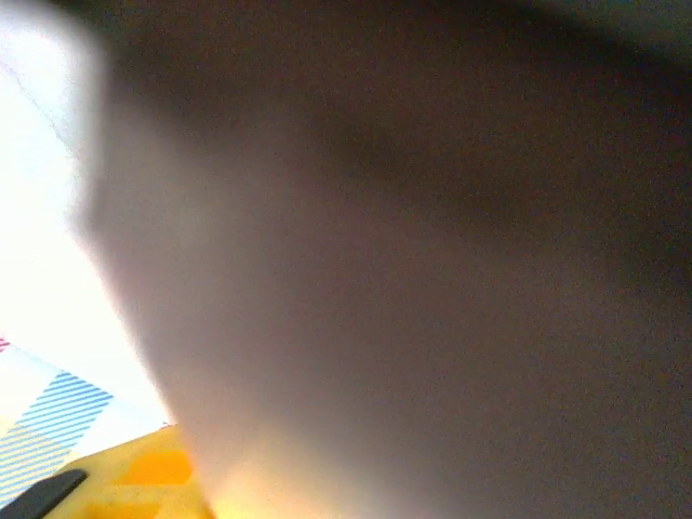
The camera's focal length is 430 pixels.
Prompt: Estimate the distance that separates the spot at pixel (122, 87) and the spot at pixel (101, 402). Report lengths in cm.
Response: ~60 centimetres

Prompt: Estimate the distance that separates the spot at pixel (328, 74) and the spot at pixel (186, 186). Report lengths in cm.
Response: ~10 centimetres

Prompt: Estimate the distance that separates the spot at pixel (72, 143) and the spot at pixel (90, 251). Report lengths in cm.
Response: ~11 centimetres

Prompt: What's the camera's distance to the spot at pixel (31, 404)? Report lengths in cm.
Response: 61 centimetres or so.

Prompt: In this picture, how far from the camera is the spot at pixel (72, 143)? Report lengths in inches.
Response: Maybe 9 inches.

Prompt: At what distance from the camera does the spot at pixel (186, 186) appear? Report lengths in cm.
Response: About 21 centimetres.

